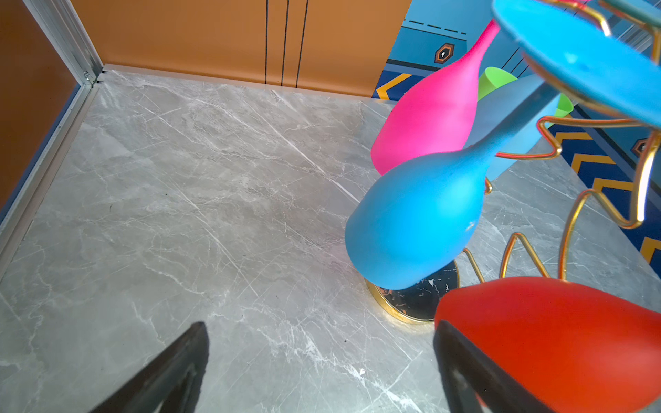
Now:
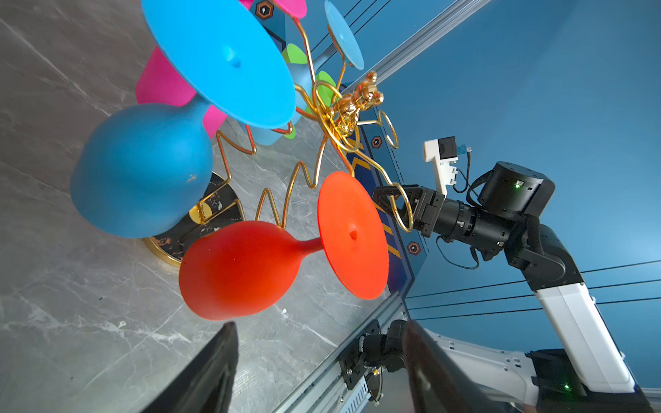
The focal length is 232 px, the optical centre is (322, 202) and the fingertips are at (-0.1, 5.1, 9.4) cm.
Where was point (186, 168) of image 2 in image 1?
[468, 215]
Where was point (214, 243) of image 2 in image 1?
[484, 300]
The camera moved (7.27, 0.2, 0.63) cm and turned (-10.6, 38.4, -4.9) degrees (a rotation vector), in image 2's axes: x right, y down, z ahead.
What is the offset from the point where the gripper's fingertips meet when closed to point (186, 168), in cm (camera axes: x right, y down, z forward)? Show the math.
Match in image 1: (468, 215)
Lens distortion: small
Corrected for the turn = (468, 215) rotated by (10.6, -38.4, 4.9) degrees = (297, 176)
Shift in x = 297 - 186 = 111 px
Pixels from centre = 297 - 322 = -25 px
Depth = (focal length * move right - pixels from centre * move ahead) / shift = (232 * 7.27 - (-25) * 0.63) / 111 = (1686.64 - (-15.75)) / 111 = 1702.39 / 111 = 15.3 cm
Right of the camera: about -8.9 cm
Down from the camera: about -2.1 cm
From the fingertips = (right, down, depth) - fingertips = (-8.9, -2.1, 15.3) - (-0.1, 5.1, 9.4) = (-8.8, -7.2, 5.9) cm
Would closing now pinch that exact spot? no
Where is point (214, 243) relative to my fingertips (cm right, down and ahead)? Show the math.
Match in image 1: (484, 300)
Lens distortion: small
Corrected for the turn = (484, 300) rotated by (10.6, -38.4, 4.9) degrees = (300, 244)
Shift in x = 300 - 214 = 86 px
Pixels from centre = 300 - 322 = -22 px
Depth = (focal length * move right - pixels from centre * move ahead) / shift = (232 * 7.27 - (-22) * 0.63) / 86 = (1686.64 - (-13.86)) / 86 = 1700.5 / 86 = 19.8 cm
Right of the camera: about -9.2 cm
Down from the camera: about 3.2 cm
From the fingertips = (right, down, depth) - fingertips = (-9.2, 3.2, 19.8) - (-0.1, 5.1, 9.4) = (-9.1, -1.9, 10.4) cm
Would closing now pinch that exact spot? no
